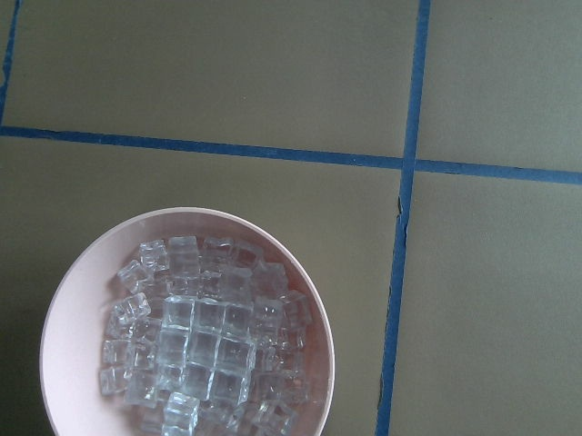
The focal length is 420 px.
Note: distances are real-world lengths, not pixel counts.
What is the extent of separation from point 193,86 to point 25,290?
0.832 ft

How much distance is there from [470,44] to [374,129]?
0.367 ft

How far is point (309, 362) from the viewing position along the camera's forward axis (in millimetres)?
315

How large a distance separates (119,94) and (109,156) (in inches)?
2.45

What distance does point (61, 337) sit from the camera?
0.997 ft

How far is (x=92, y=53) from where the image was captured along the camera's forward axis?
1.364 feet

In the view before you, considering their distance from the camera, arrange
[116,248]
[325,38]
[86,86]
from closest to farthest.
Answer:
[116,248]
[325,38]
[86,86]

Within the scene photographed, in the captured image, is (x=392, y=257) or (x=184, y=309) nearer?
(x=184, y=309)

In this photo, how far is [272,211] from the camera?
379mm

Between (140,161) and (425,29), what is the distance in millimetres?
287

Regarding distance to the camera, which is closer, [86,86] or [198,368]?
[198,368]

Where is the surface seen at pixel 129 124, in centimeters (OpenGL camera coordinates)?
(-15.6, 8.8, -40.4)

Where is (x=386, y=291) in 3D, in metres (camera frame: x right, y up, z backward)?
(0.081, -0.064, -0.359)

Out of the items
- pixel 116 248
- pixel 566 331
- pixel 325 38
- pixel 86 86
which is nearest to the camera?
pixel 116 248

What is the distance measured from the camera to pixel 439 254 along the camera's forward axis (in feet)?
1.17

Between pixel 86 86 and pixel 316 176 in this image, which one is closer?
pixel 316 176

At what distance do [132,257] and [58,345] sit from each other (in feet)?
0.26

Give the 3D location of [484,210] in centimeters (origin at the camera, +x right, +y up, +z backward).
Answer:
(16.2, 0.5, -35.5)

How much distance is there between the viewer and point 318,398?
0.939 ft

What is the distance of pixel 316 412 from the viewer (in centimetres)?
28.6

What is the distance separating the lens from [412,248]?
0.36 meters

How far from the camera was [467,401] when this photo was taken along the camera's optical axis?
0.34 metres

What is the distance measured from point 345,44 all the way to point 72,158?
282 mm
